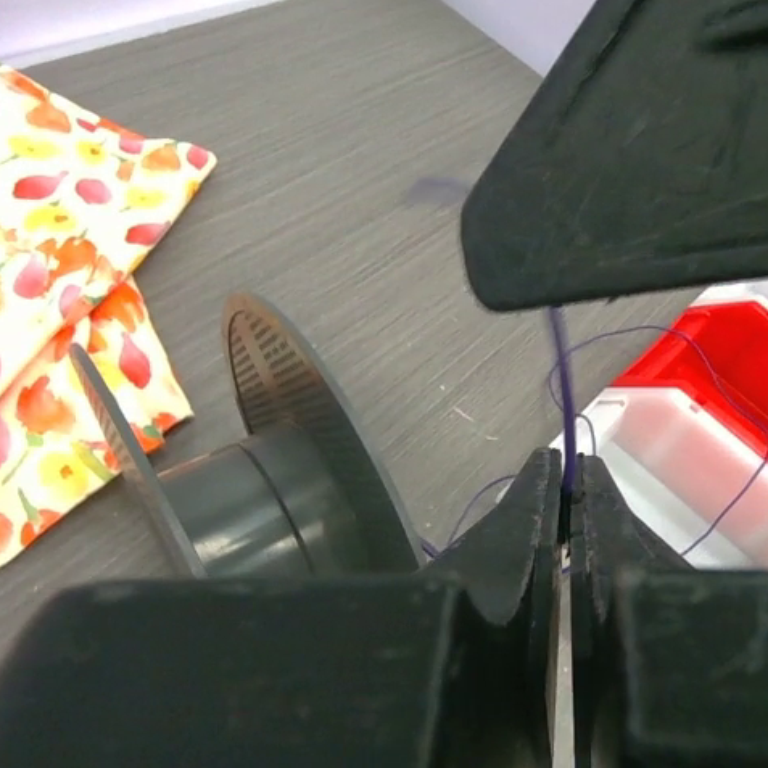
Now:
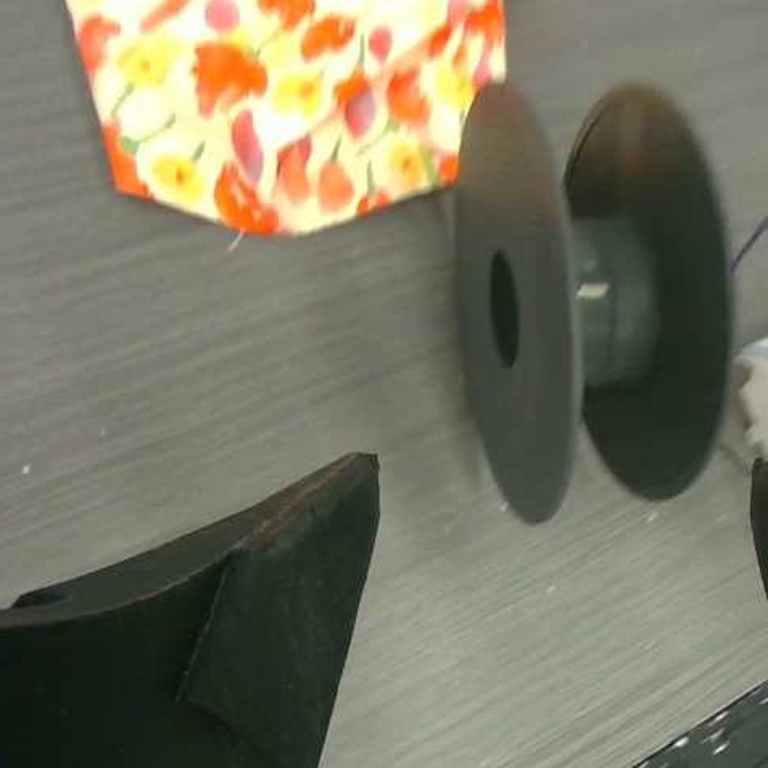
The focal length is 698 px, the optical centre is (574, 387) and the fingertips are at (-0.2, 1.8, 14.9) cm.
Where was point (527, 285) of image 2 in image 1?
[176, 561]
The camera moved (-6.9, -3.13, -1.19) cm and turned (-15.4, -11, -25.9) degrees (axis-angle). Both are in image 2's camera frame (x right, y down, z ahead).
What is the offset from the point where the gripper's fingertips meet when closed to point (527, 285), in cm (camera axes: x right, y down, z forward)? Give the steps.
Same point in image 1: (176, 561)
Lens distortion: small
Without the rotation = (176, 561) rotated by (15.4, 11, 25.9) degrees = (342, 223)
Shift in x = 342 - 527 = -185 px
Pixels from centre = 342 - 574 = -232 px
Depth = (focal length × move right - pixels from centre × move ahead) / shift = (698 × (-6.9) - (-232) × (-1.19)) / (-185) = (-4816.2 - 276.08) / (-185) = -5092.28 / (-185) = 27.5 cm
Right of the camera = (x - centre x) × depth / focal length = (527 - 574) × 27.5 / 698 = -1.9 cm
Down from the camera = (y - centre y) × depth / focal length = (285 - 387) × 27.5 / 698 = -4.0 cm
Offset = (right, down, depth) - fingertips = (-1.9, -4.0, 27.5) - (-0.2, 1.8, 14.9) = (-1.7, -5.8, 12.6) cm
Is that point where the fingertips would close? no
